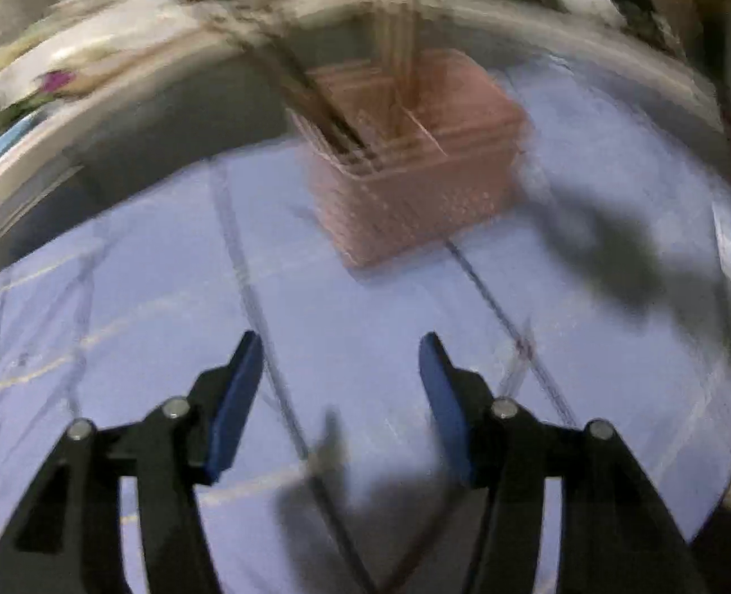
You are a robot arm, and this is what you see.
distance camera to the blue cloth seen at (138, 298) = 9.9 inches.
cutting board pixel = Can't see any cutting board.
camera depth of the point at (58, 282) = 10.1 inches.
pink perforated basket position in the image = (419, 197)
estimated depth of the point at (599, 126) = 15.6 inches.
